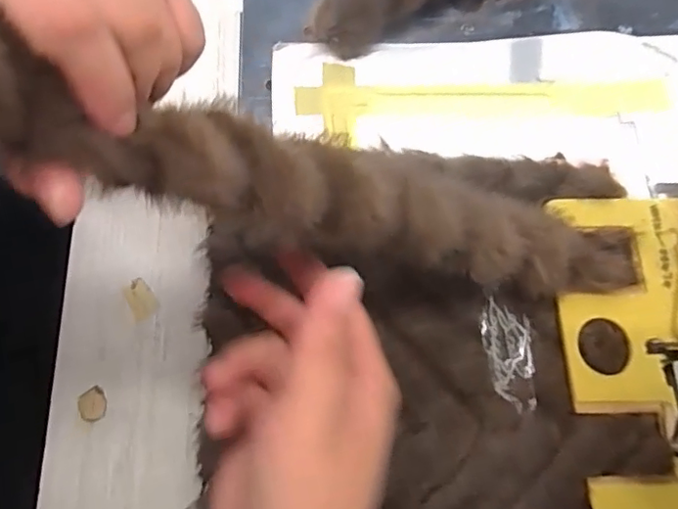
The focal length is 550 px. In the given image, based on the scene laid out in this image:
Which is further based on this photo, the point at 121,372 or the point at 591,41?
the point at 591,41

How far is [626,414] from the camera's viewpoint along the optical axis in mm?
351

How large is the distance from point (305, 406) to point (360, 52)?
0.881 feet

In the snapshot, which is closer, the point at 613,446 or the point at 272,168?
the point at 272,168

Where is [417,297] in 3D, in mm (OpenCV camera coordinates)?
(46, 23, 349)

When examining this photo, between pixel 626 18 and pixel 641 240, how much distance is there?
0.18 metres

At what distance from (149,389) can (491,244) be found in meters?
0.23

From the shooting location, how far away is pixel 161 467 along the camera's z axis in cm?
34.9

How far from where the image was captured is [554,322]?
1.174 ft

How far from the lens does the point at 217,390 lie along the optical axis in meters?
0.28

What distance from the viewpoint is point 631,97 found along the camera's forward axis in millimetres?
401

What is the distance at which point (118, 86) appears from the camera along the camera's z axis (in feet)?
0.57

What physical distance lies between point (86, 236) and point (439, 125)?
0.851ft

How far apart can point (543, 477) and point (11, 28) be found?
0.34m

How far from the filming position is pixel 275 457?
22.6 centimetres

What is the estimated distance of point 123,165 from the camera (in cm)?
19.2

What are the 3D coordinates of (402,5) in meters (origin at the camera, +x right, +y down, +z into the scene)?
(0.045, -0.178, 0.374)

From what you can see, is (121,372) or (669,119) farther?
(669,119)

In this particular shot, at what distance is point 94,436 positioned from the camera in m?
0.35

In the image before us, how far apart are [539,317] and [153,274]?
0.25m

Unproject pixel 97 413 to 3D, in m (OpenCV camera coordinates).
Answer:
(-0.153, 0.097, 0.355)

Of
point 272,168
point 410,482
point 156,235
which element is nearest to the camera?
point 272,168

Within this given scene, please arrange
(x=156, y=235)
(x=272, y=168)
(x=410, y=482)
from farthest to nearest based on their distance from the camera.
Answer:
(x=156, y=235), (x=410, y=482), (x=272, y=168)
